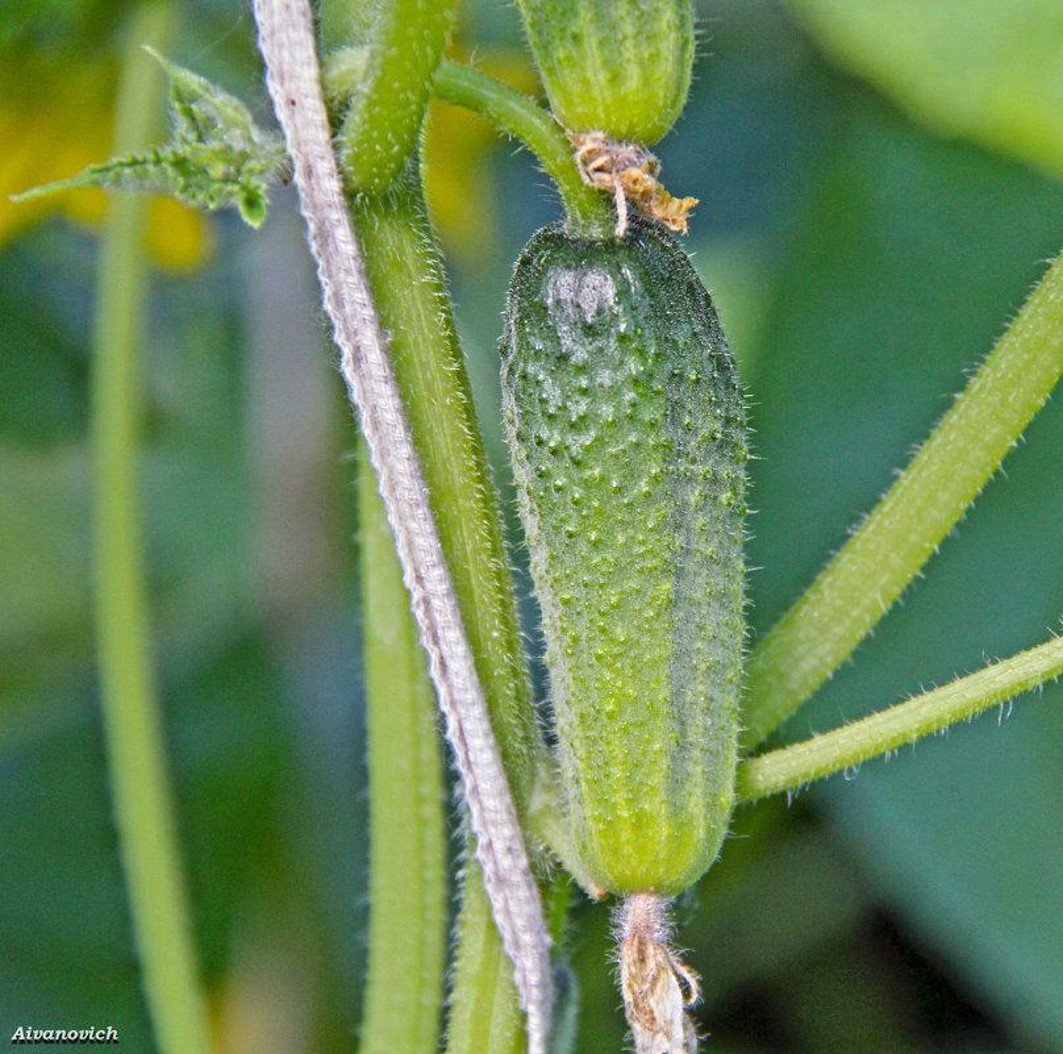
- I'm about to grab the young cucumber at [629, 541]. How wide is it, in centimetres? Roughly is fine. Leave out the unit.
= 3
- Tell me how long the young cucumber at [629, 541] is, end to end. Report lengths in centimetres. Roughly is fine. Leave out the unit.
= 8
- Please tell me how long the cucumber stem at [533, 137] is. Report lengths in centimetres. Roughly is fine. Leave out the unit.
= 3
